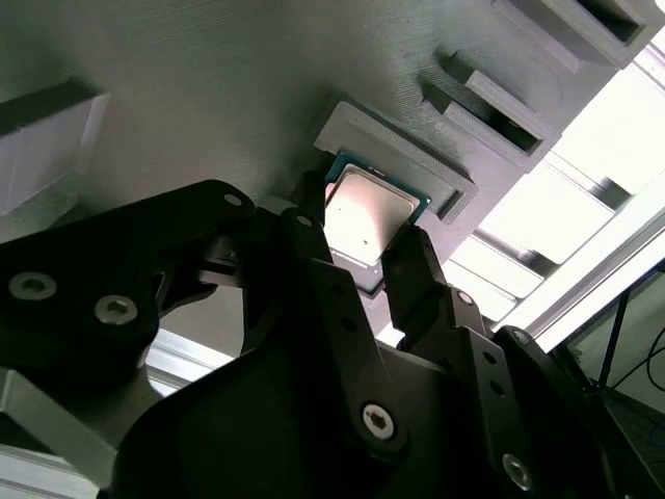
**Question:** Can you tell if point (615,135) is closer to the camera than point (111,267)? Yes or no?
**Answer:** No.

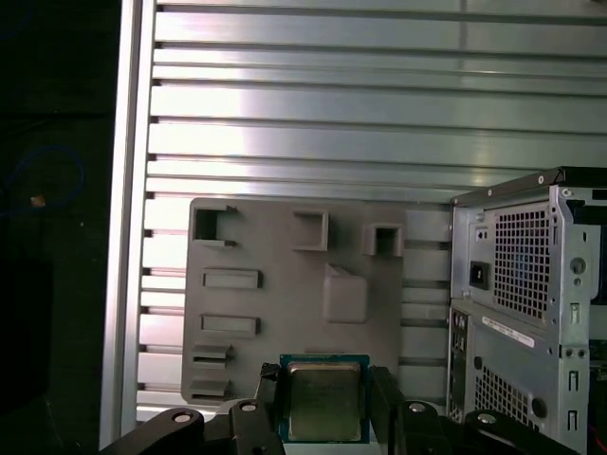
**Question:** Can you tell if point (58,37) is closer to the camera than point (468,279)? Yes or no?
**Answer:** No.

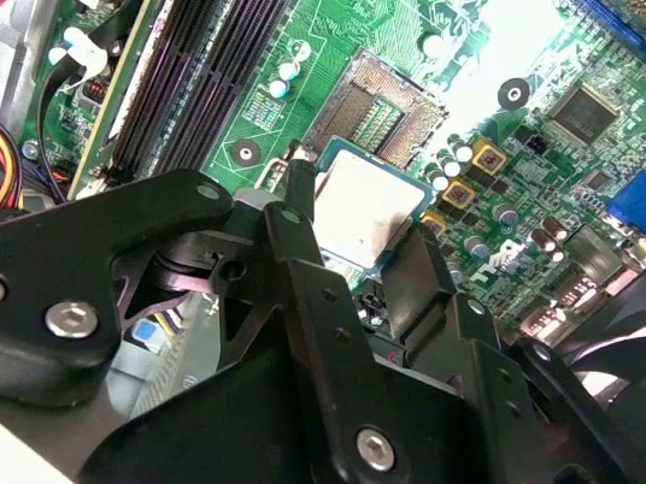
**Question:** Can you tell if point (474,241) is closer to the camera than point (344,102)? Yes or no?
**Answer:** No.

